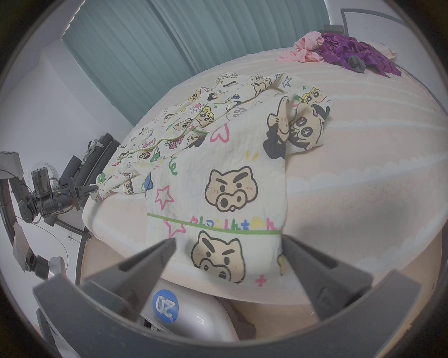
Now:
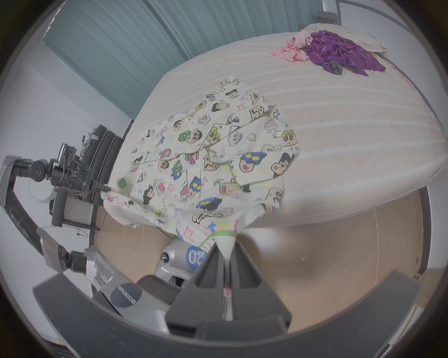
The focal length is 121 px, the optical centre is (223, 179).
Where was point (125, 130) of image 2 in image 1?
hidden
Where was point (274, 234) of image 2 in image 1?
hidden
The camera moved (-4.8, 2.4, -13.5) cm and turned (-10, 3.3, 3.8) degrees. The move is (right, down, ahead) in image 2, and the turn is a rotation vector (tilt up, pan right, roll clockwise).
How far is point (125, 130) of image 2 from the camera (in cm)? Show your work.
Match in image 1: hidden, so can't triangulate
Depth ≈ 188.2 cm
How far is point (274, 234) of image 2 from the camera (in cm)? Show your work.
Match in image 1: hidden, so can't triangulate
Depth ≈ 54.7 cm
